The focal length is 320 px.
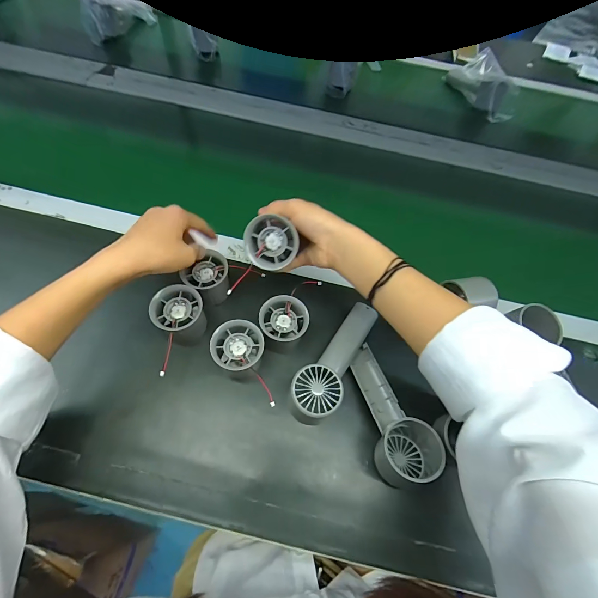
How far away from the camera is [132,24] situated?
0.757 m

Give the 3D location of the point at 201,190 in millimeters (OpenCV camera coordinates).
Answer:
(-277, -309, 899)

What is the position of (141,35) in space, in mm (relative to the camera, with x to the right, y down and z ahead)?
(-396, -664, 795)

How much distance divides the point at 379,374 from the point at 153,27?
100.7 centimetres

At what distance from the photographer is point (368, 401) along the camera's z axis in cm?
35.0

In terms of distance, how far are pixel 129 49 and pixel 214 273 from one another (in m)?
0.781

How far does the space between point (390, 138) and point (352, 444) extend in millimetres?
591

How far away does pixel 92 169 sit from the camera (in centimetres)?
70.4

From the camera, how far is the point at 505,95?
0.680 meters

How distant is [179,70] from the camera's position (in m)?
0.933

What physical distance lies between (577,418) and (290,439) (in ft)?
0.815

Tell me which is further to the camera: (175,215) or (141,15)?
(141,15)

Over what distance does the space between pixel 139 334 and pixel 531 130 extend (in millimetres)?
1376

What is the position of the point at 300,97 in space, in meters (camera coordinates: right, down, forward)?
(0.004, -0.579, 0.906)

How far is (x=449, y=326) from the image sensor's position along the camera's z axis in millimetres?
250

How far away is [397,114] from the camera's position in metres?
0.858

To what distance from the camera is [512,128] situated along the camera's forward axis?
3.726 feet

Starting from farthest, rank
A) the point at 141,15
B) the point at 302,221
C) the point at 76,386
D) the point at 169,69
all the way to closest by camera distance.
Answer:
the point at 169,69
the point at 141,15
the point at 76,386
the point at 302,221

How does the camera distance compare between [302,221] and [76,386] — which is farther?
[76,386]

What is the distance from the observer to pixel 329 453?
346 mm

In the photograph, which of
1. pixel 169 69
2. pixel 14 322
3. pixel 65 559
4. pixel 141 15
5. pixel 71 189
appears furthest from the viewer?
pixel 169 69

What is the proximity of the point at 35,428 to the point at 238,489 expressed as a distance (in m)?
0.189

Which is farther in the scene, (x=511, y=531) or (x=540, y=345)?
(x=540, y=345)
